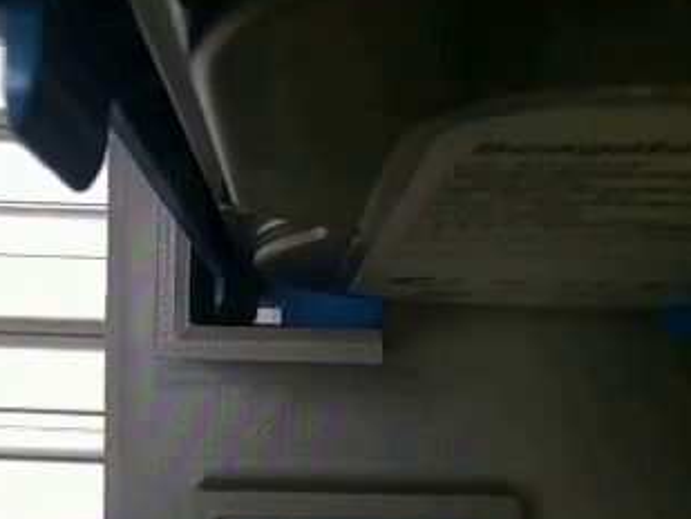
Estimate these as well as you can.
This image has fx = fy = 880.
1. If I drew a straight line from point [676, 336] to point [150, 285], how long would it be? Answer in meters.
~0.097 meters
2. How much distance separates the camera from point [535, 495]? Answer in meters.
It's 0.162 meters away.
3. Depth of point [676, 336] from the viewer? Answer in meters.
Depth: 0.166 meters.
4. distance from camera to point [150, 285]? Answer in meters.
I'd estimate 0.162 meters.
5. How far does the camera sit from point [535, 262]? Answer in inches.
Depth: 4.0 inches.
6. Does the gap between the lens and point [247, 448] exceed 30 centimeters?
No.
